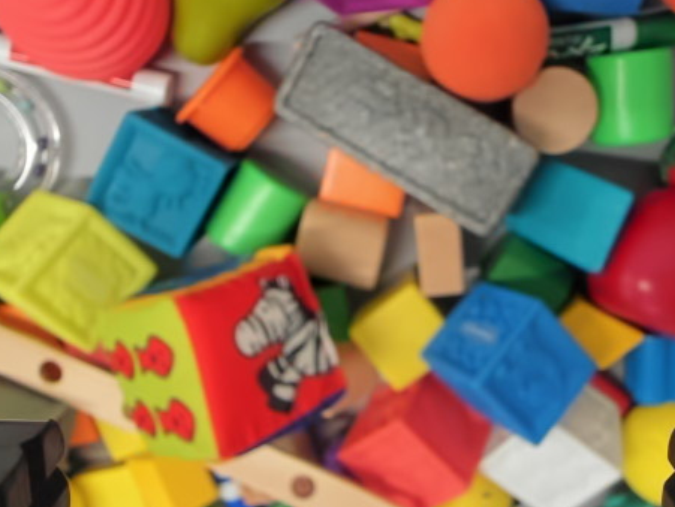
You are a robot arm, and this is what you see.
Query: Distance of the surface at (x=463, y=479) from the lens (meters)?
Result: 0.398
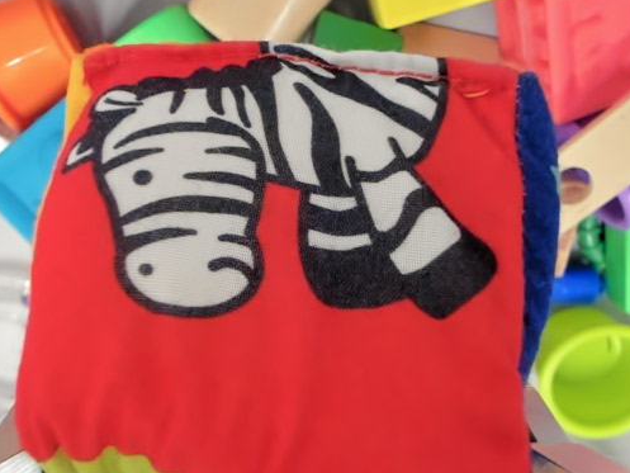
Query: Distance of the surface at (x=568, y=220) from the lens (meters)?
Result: 0.234
